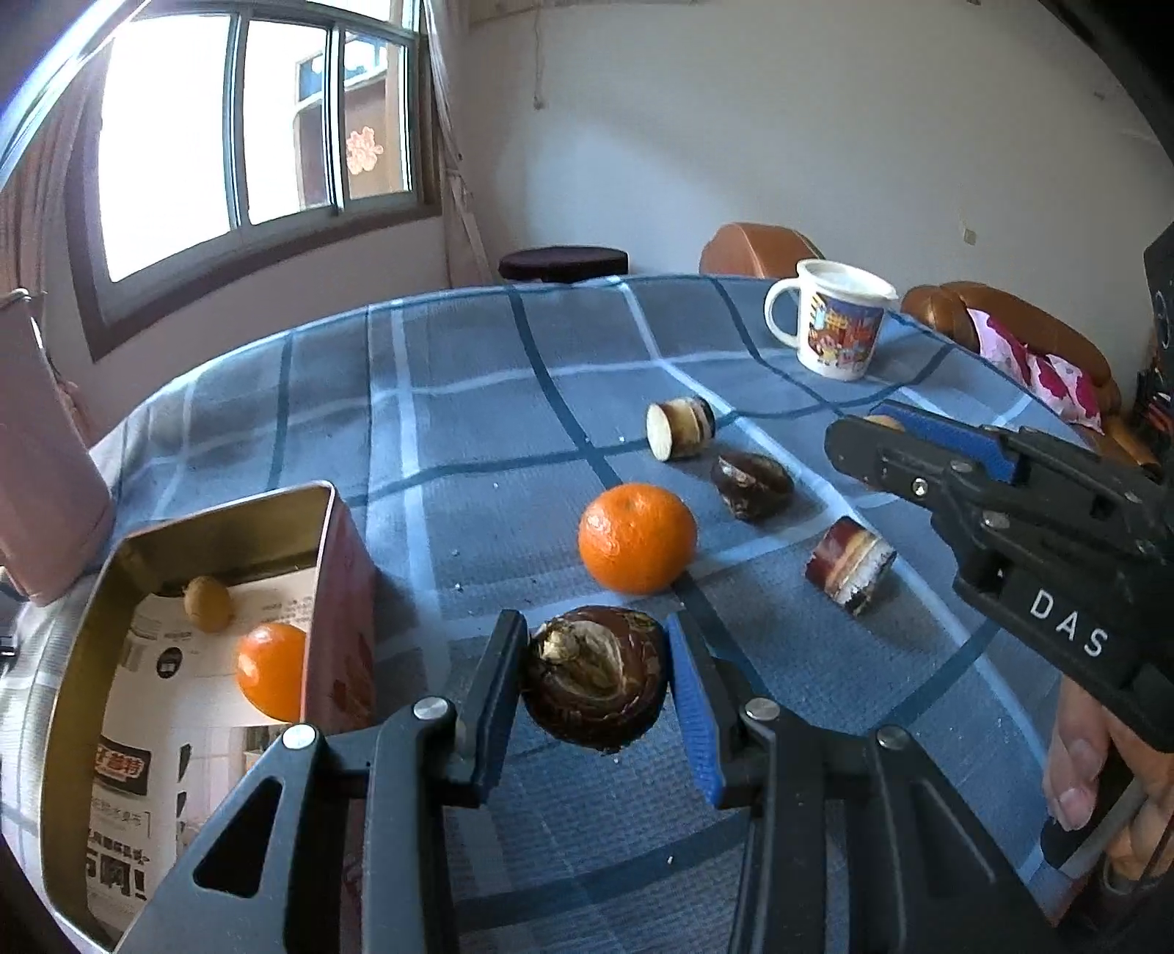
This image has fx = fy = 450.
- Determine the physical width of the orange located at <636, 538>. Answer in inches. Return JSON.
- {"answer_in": 1.9}
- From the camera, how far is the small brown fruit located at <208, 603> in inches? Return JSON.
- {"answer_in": 5.7}
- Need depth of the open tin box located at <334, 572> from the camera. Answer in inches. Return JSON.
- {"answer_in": 5.4}
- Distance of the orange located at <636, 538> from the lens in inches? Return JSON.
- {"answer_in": 6.6}
